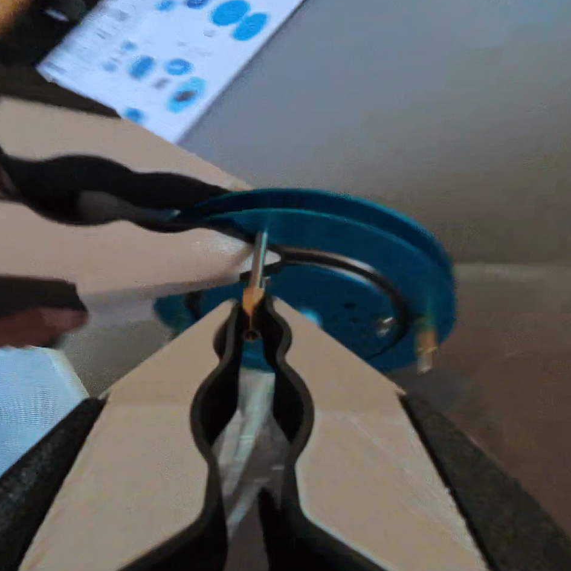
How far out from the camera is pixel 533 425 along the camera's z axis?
195 mm

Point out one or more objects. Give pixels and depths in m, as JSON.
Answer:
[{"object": "thin driver", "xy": [258, 266], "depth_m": 0.150}]

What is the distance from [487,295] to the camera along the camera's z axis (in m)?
0.234

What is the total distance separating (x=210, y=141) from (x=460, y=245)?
223 millimetres

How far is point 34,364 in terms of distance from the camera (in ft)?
2.076

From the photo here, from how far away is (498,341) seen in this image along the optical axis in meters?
0.220

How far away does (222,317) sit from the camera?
0.119 meters

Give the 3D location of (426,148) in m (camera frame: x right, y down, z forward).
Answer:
(0.080, -0.075, 0.299)

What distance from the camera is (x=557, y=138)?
266 millimetres

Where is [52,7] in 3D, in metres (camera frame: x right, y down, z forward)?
(-0.439, -0.506, 0.961)

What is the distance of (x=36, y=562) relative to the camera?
0.193 feet

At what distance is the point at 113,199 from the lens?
7.04 inches
